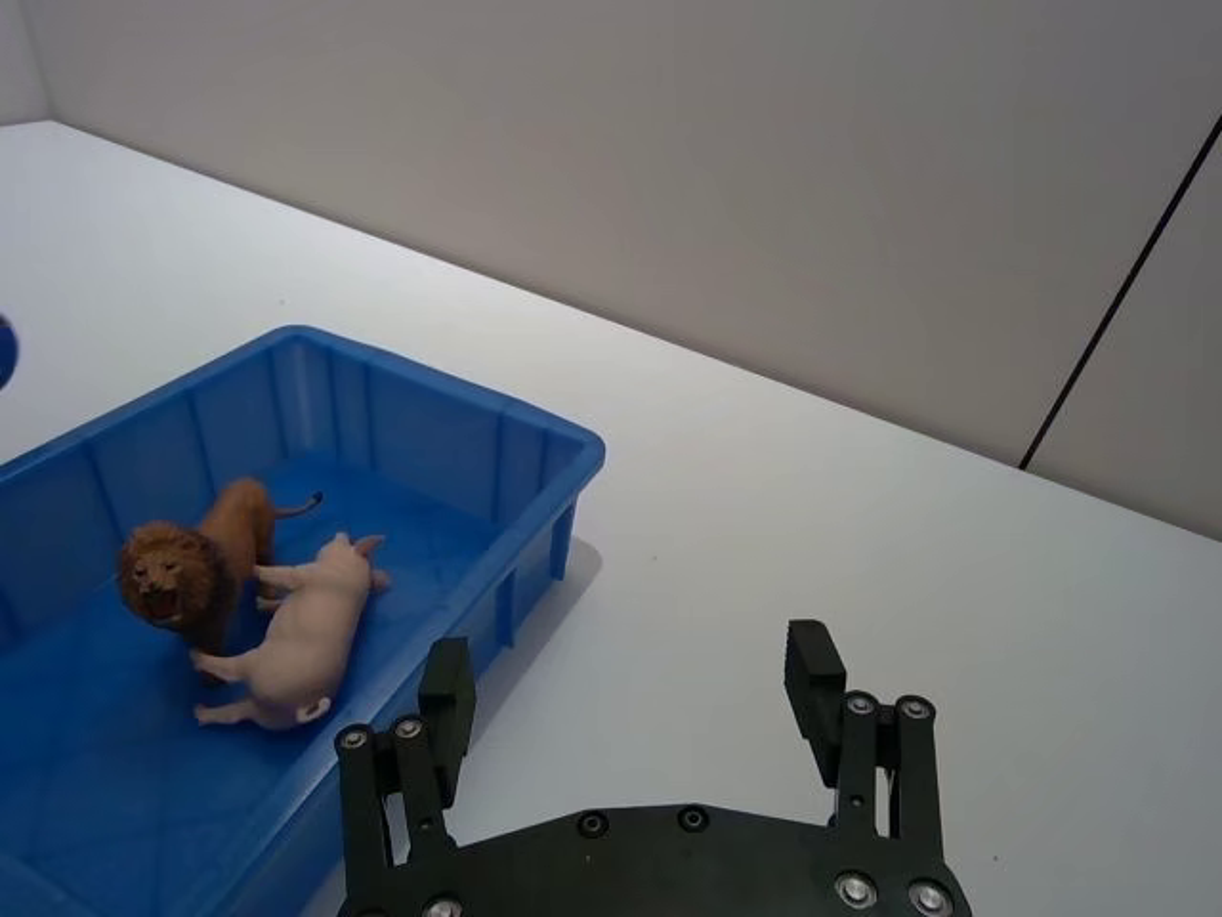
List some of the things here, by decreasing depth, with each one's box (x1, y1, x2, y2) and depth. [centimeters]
1. pink pig figurine: [191, 533, 390, 730]; 26.8 cm
2. brown lion figurine: [118, 478, 323, 653]; 25.2 cm
3. blue plastic bin: [0, 329, 603, 917]; 25.0 cm

